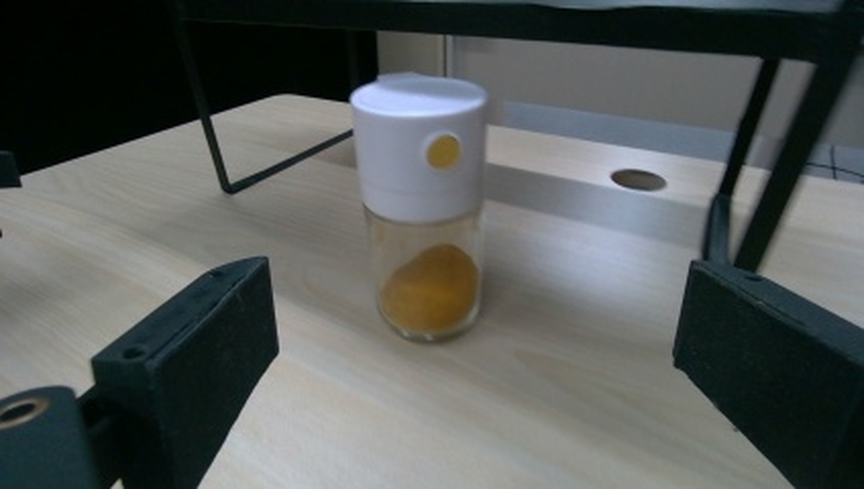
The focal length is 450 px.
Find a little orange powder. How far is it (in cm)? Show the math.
Location: (430, 290)
Opposite edges: (399, 325), (467, 257)
Size in the image = √((467 - 399)² + (325 - 257)²) = 96 px
Actual size ≈ 5.4 cm
Distance = focal length × actual size / size in the image = 450 × 5.4 / 96 = 25.3 cm
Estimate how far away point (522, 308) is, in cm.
27.7
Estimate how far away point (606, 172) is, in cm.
45.1
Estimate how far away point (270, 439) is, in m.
0.203
